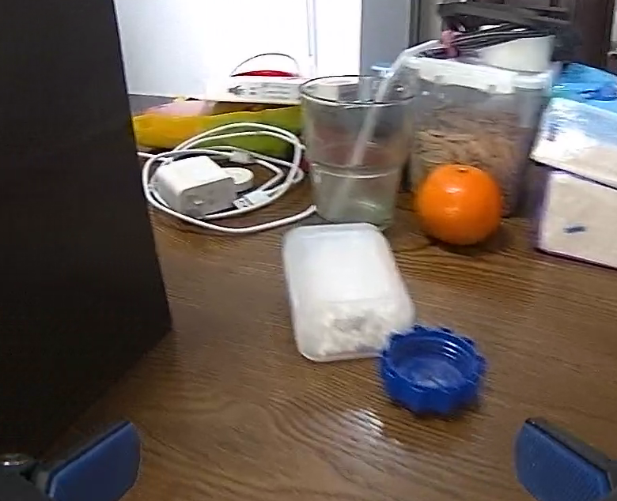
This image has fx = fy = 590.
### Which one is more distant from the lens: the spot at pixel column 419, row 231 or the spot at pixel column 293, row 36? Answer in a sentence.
The spot at pixel column 293, row 36 is the farther one.

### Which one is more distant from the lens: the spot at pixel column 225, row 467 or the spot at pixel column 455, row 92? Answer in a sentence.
The spot at pixel column 455, row 92 is the farther one.

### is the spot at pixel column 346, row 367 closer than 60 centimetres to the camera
yes

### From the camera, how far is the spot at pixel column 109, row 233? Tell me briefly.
Close to 28.7 centimetres.

